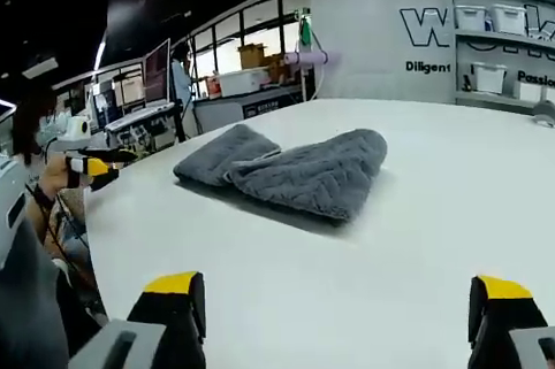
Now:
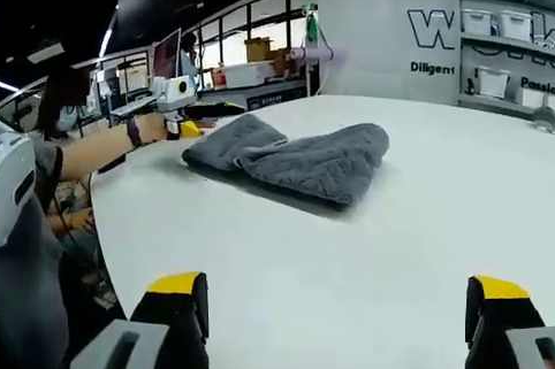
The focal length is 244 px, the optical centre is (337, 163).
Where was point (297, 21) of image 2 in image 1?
[290, 25]
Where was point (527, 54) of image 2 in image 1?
[523, 48]
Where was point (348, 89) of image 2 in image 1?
[343, 91]
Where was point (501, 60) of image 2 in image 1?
[496, 55]
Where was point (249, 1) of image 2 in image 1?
[241, 8]
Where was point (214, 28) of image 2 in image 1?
[208, 36]
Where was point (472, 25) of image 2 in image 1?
[466, 22]
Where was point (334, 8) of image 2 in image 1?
[326, 11]
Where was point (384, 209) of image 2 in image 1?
[383, 222]
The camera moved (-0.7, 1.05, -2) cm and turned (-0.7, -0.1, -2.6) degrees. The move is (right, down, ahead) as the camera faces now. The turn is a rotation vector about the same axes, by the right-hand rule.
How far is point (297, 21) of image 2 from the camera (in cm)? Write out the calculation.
Match in image 1: (290, 25)
Lens distortion: too large to triangulate
Depth: about 359.6 cm
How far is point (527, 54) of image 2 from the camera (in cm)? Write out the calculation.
Match in image 1: (523, 48)
Lens distortion: too large to triangulate
Depth: about 179.9 cm
